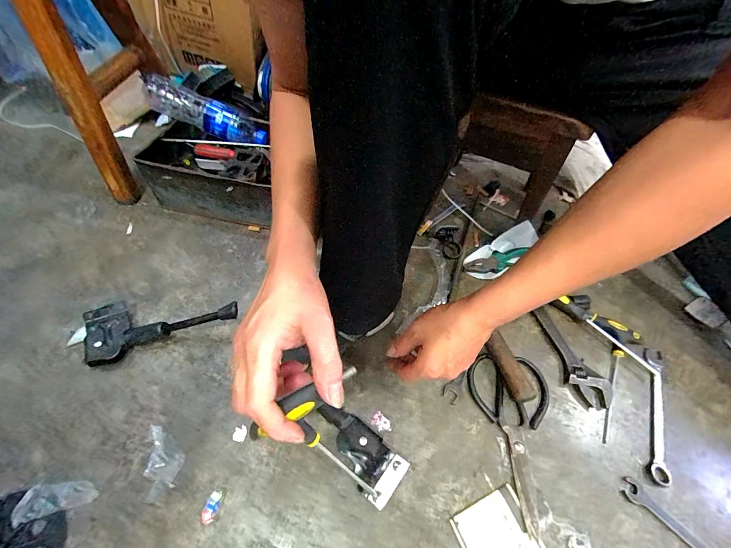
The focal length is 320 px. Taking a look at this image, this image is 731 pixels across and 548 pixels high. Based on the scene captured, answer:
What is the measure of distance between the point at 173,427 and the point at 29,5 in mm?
638

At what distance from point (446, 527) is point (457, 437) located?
0.343 ft

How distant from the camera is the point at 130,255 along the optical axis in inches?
23.45

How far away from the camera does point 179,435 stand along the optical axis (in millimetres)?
421

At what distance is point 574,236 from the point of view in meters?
0.274

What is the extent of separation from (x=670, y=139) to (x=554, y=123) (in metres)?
0.252

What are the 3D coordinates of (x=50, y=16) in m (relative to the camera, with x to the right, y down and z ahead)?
(-0.471, -0.387, 0.474)

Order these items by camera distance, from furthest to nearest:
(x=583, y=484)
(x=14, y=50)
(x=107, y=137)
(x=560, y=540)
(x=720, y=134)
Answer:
(x=14, y=50) > (x=107, y=137) > (x=583, y=484) > (x=560, y=540) > (x=720, y=134)

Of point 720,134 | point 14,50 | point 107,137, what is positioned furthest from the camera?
point 14,50

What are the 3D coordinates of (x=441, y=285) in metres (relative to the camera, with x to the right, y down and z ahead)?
(0.138, 0.020, 0.579)

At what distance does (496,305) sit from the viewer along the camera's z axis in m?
0.312

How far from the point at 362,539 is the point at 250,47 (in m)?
1.068

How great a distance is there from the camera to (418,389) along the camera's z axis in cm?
47.7

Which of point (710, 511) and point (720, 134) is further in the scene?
point (710, 511)

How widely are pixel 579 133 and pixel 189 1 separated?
3.094 feet

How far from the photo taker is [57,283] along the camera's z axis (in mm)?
552

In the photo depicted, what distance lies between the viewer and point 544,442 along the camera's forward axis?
0.449 m

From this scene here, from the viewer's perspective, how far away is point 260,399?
9.25 inches

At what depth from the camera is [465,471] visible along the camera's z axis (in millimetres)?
423

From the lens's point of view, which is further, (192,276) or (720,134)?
(192,276)

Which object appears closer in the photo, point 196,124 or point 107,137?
point 107,137

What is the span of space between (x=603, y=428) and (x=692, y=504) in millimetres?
121

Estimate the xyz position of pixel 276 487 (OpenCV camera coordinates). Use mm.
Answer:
(-111, 266, 394)
